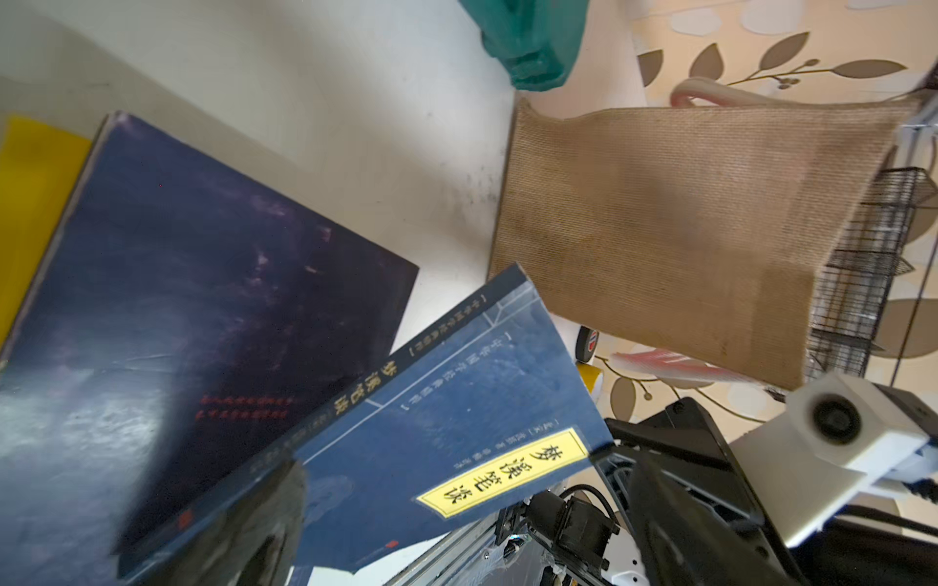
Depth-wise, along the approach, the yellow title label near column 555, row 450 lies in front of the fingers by 5.5 centimeters.
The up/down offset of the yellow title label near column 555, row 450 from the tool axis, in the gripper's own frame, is 5.8 centimeters down.
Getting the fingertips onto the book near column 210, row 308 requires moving 10.2 centimeters left, 2.4 centimeters up and 5.1 centimeters forward.
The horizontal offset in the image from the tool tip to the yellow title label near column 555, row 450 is 4.6 centimeters right.
